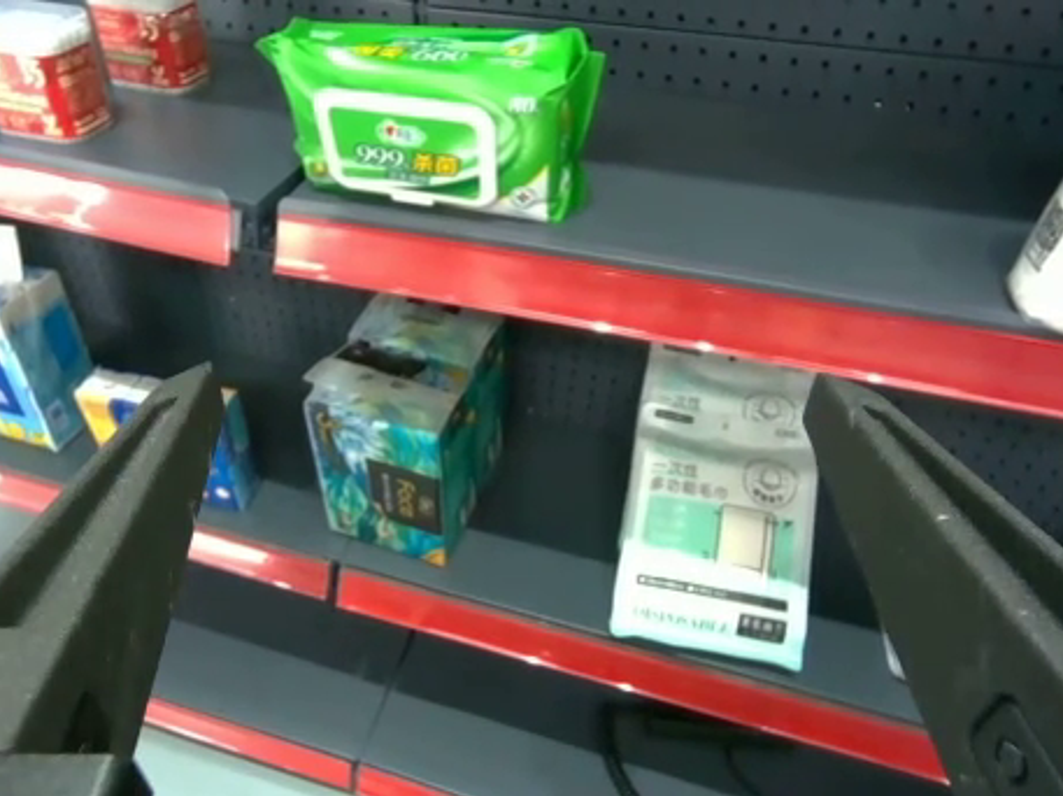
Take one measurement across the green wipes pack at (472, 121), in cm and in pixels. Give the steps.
Real size ≈ 18.4 cm
Edges: (294, 115), (589, 125)
Size in the image = sqrt((589 - 294)^2 + (125 - 115)^2) = 295 px
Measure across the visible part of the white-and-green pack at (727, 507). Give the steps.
Real size ≈ 17.2 cm
Edges: (629, 494), (813, 520)
Size in the image = sqrt((813 - 629)^2 + (520 - 494)^2) = 186 px
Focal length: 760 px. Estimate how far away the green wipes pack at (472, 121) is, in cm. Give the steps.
Distance from the camera = focal length * real size / size in the image = 760 * 18.4 / 295 = 47.4 cm
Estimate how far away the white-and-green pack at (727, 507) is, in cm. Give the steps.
Distance from the camera = focal length * real size / size in the image = 760 * 17.2 / 186 = 70.3 cm
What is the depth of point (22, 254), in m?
0.966
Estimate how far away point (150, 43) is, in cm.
60.5
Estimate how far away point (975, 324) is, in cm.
41.8
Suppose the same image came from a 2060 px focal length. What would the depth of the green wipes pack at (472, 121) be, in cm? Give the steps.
Distance from the camera = focal length * real size / size in the image = 2060 * 18.4 / 295 = 128.5 cm
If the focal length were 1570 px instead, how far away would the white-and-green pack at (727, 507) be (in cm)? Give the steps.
Distance from the camera = focal length * real size / size in the image = 1570 * 17.2 / 186 = 145.2 cm
